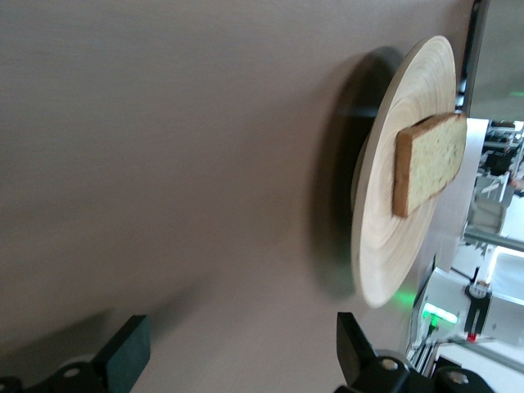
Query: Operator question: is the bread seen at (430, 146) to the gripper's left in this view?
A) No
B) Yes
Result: A) No
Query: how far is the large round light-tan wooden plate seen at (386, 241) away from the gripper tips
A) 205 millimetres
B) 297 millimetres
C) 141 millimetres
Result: B) 297 millimetres
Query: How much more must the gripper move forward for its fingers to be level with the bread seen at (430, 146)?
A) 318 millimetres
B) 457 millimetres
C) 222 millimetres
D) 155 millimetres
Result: C) 222 millimetres
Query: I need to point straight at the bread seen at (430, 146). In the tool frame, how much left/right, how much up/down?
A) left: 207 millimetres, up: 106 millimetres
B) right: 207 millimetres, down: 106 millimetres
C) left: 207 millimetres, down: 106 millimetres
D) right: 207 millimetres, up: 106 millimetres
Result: D) right: 207 millimetres, up: 106 millimetres
